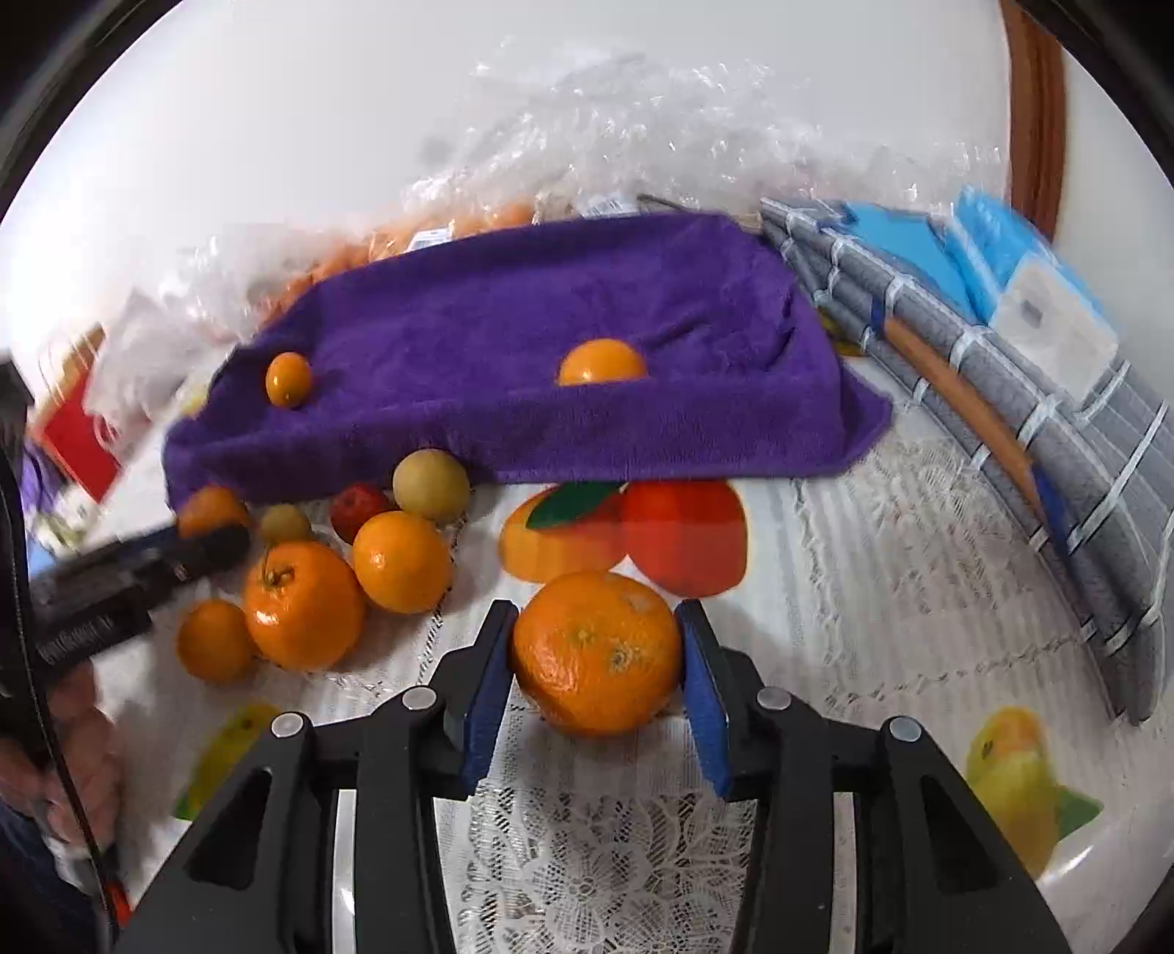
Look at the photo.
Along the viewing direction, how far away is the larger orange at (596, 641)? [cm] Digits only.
9.7
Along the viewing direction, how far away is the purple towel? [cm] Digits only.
23.7
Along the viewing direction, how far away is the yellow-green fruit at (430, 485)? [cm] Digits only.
14.4
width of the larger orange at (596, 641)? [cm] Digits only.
4.0
